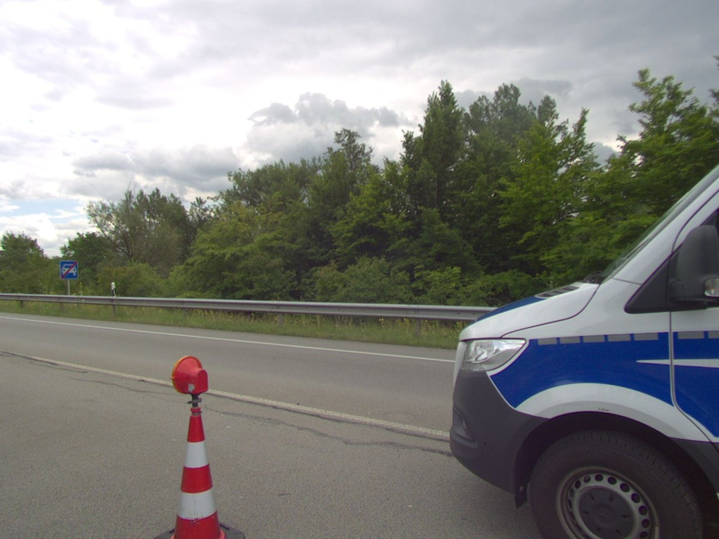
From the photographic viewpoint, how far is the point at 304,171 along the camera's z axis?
77114 mm

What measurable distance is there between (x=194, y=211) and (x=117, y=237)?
1137 inches

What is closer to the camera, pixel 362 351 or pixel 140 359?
pixel 140 359

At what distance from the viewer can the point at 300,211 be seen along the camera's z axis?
22.1 m

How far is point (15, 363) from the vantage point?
8.72 metres

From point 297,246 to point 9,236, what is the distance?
178ft

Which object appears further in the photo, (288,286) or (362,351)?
(288,286)

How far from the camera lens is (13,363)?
860 centimetres

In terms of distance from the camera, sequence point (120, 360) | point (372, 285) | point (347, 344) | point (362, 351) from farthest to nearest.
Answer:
point (372, 285)
point (347, 344)
point (362, 351)
point (120, 360)

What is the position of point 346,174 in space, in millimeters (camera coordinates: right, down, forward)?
(-560, -3867, 21565)

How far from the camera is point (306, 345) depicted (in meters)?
11.0

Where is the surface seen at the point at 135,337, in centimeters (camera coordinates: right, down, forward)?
(-557, 166, 1225)

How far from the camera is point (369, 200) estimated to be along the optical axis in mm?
18410

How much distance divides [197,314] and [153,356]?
8752 millimetres

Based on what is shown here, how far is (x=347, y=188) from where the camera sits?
21.9m

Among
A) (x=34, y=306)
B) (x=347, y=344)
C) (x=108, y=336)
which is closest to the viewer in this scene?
(x=347, y=344)

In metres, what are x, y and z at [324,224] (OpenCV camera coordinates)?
(-1.48, -1.87, 21.79)

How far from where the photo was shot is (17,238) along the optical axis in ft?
190

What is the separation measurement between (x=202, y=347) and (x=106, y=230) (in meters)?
44.2

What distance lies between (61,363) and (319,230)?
14.6m

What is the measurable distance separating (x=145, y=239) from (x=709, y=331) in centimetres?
5219

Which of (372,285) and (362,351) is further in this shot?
(372,285)

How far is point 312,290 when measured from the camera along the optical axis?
20.1 m
